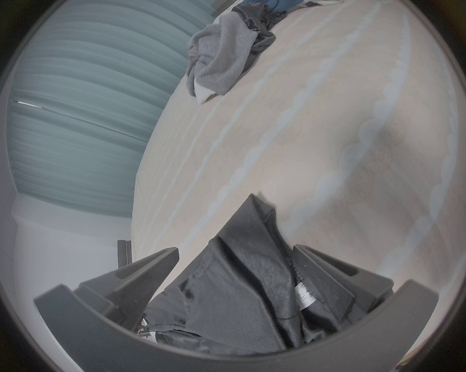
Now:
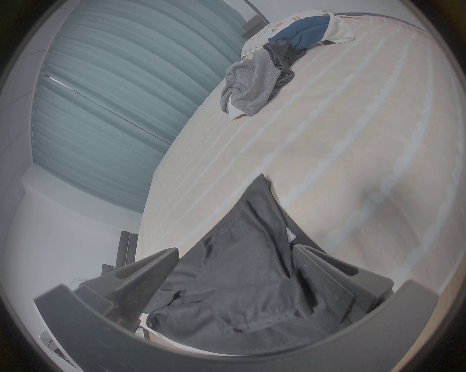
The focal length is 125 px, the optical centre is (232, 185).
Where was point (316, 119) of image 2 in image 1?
[321, 86]
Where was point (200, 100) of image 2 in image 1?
[173, 89]
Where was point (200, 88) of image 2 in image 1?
[170, 76]
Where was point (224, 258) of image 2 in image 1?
[211, 295]
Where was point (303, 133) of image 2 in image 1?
[303, 109]
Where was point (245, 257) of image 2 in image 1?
[235, 301]
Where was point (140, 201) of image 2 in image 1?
[130, 206]
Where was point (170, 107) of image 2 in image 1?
[141, 103]
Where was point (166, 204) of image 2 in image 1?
[147, 214]
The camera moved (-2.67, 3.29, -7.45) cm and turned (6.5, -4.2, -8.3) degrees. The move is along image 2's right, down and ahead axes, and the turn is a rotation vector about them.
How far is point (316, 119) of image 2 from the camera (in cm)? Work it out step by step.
Same point in image 1: (321, 86)
Lens distortion: too large to triangulate
Depth ≈ 16.8 cm
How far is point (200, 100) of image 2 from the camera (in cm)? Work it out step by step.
Same point in image 1: (173, 89)
Lens distortion: too large to triangulate
Depth ≈ 120.8 cm
